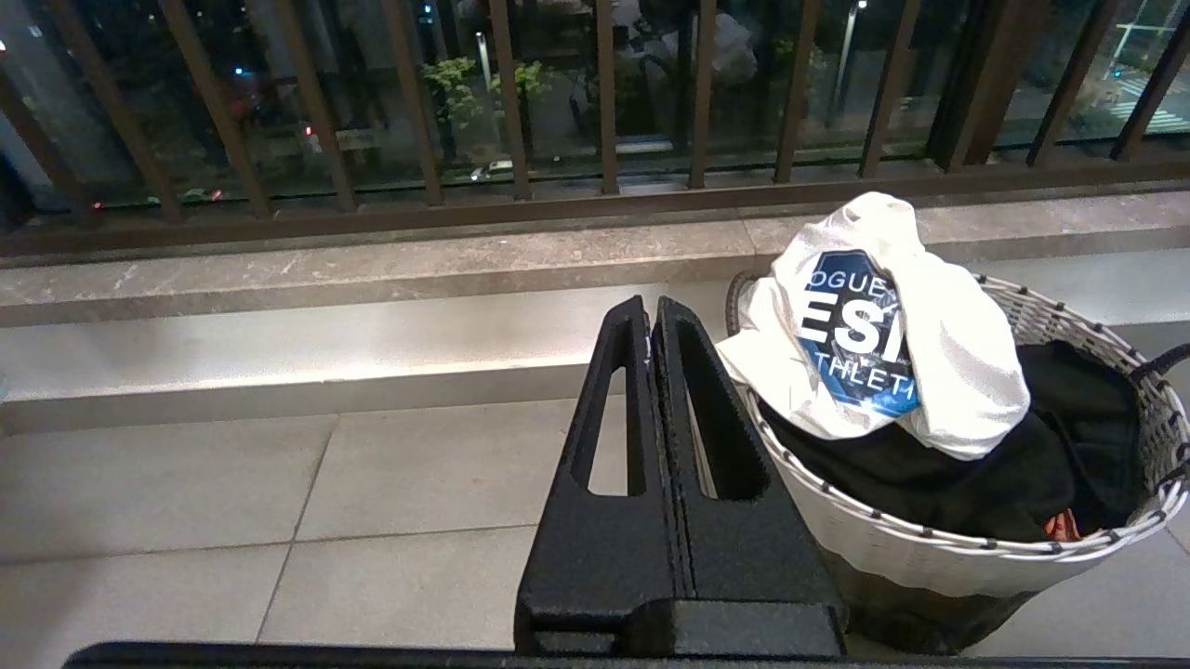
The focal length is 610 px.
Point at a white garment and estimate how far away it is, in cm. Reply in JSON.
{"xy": [849, 379], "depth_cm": 52.0}
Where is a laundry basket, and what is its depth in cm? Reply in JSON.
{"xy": [935, 583], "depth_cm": 51.1}
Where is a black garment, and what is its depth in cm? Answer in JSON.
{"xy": [1064, 463], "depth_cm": 52.1}
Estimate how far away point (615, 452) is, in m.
0.961
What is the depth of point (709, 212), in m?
0.908
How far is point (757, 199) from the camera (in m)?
0.896
